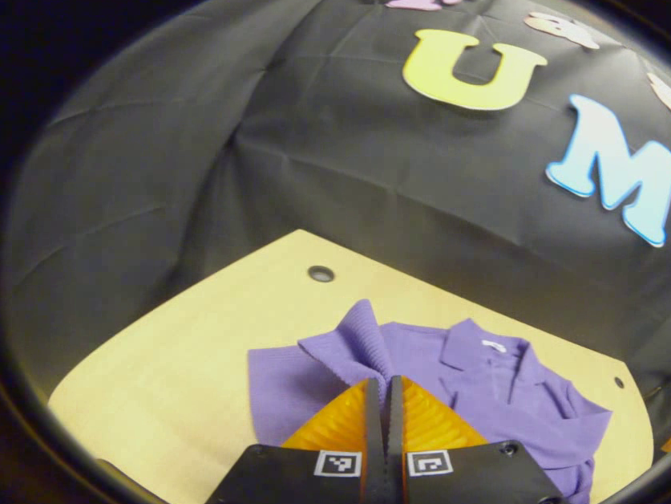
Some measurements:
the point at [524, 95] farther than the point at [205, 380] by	0.050 meters
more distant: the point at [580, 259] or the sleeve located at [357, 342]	the point at [580, 259]
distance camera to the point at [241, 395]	0.250 meters
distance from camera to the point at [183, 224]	0.764 meters
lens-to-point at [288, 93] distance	0.609 meters
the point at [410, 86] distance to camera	0.437 meters
